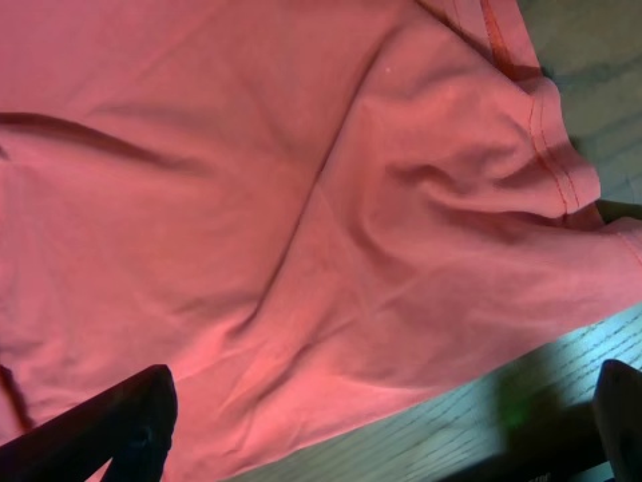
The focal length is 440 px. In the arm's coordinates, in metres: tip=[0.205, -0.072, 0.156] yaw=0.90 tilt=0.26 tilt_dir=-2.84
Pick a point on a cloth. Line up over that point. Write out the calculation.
Cloth: pixel (280, 185)
Spot straight below the gripper: (445, 220)
Offset right in the image ≈ -0.103 m
Offset up in the image ≈ 0.017 m
Image right, in the arm's axes = (cos(yaw), sin(yaw)) = (cos(0.90), sin(0.90)) = (0.622, 0.783)
Image up, in the arm's axes = (-sin(yaw), cos(yaw)) = (-0.783, 0.622)
Move = offset right × image right + offset up × image up = -0.103 × (0.622, 0.783) + 0.017 × (-0.783, 0.622) = (-0.077, -0.070) m
Goal = tip + move = (0.205, -0.072) + (-0.077, -0.070) = (0.128, -0.142) m
Length of the move = √((-0.077)² + (-0.070)²) = 0.104 m
Lined up before moving (within 0.02 m)? 0.104 ≥ 0.02, so no
